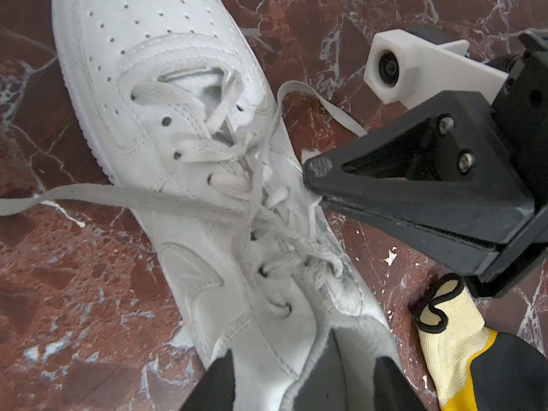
1. How far to the side of the end effector does the white sneaker lie, in cm?
Left: 4.6 cm
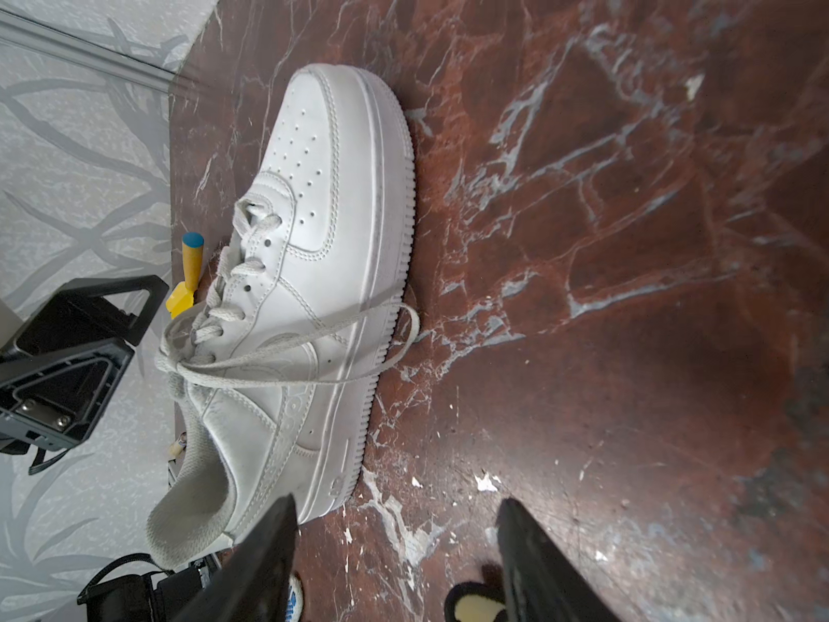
2. How far to the side of the end effector does the shoe seen at (271, 357) lie, in cm?
Left: 6.1 cm
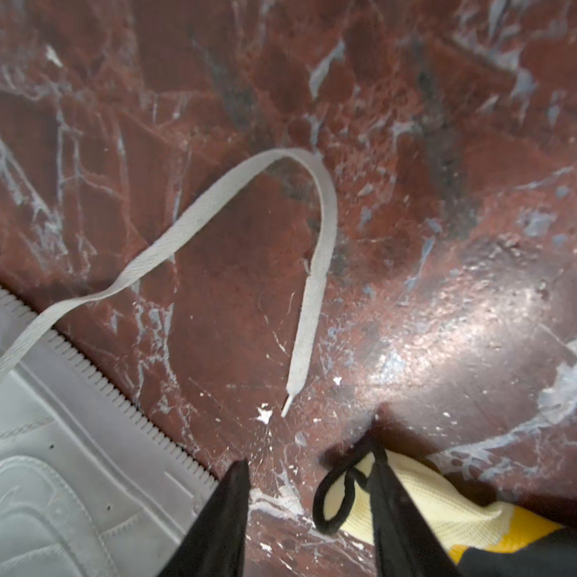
3. How far to the side of the end effector does the white sneaker seen at (62, 489) lie, in cm?
Left: 12.2 cm
